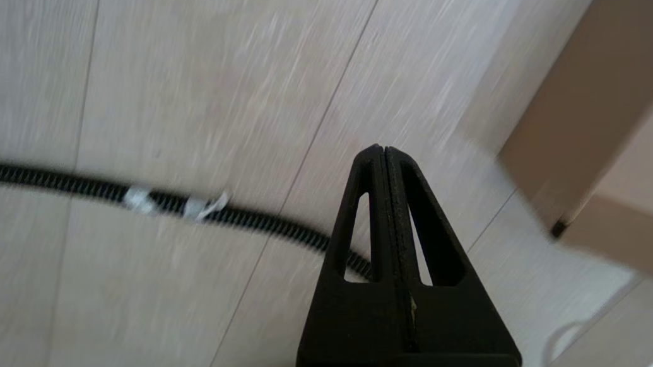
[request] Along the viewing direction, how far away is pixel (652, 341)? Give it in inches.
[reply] 19.7 in.
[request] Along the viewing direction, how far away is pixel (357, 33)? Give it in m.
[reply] 0.339 m.
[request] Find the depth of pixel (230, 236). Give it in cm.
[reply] 45.2 cm.
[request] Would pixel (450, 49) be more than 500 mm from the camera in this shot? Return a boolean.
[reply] False
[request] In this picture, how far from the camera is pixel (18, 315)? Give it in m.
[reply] 0.532 m.
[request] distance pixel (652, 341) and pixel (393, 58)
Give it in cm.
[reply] 49.9 cm.
